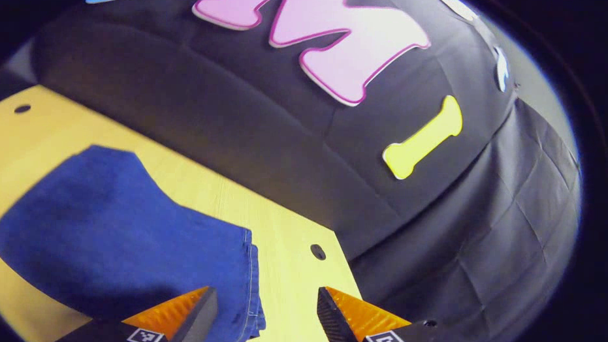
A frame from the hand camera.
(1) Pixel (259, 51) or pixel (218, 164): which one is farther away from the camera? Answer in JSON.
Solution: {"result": "pixel (218, 164)"}
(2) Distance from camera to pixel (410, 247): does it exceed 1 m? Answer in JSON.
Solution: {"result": false}
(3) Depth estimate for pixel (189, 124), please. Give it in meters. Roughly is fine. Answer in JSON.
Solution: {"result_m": 0.35}
